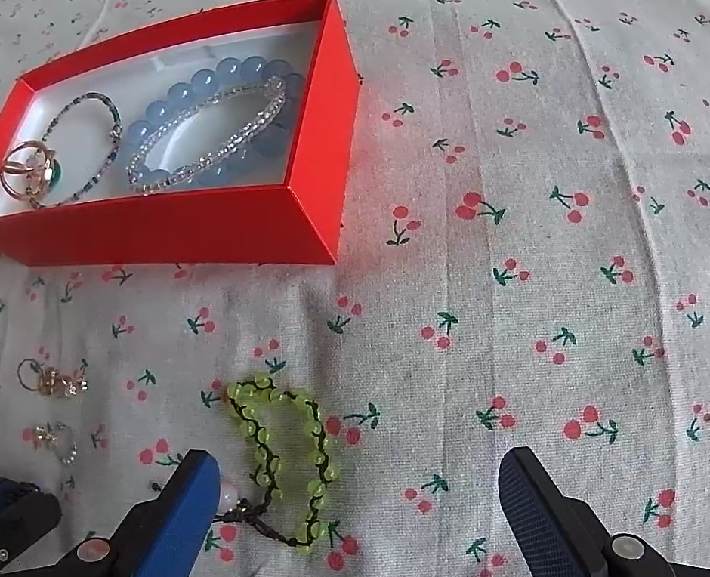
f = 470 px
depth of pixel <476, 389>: 14.4cm
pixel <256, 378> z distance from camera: 16.0cm
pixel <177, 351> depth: 17.2cm
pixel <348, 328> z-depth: 15.9cm
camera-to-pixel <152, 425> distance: 16.3cm
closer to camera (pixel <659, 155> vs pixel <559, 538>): Pixel <559, 538>
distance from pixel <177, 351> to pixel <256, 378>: 3.7cm
